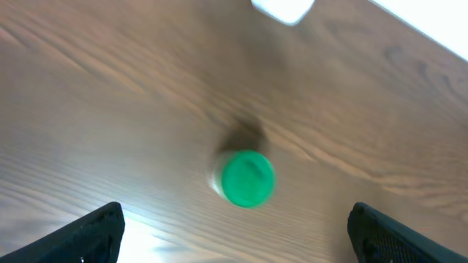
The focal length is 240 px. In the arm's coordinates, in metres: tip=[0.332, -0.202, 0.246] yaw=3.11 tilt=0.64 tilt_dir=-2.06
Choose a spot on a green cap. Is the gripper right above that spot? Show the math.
Green cap: pixel (247, 172)
Going straight down, the gripper lands at: (177, 173)
Offset right in the image ≈ 0.073 m
Offset up in the image ≈ 0.006 m
Image right, in the arm's axes = (cos(yaw), sin(yaw)) = (cos(3.11), sin(3.11)) = (-1.000, 0.032)
Image up, in the arm's axes = (-sin(yaw), cos(yaw)) = (-0.032, -1.000)
Move = offset right × image right + offset up × image up = 0.073 × (-1.000, 0.032) + 0.006 × (-0.032, -1.000) = (-0.073, -0.004) m
Goal = tip + move = (0.332, -0.202) + (-0.073, -0.004) = (0.259, -0.206) m
Length of the move = √((-0.073)² + (-0.004)²) = 0.073 m
Lined up (within 0.02 m)? 0.073 ≥ 0.02, so no
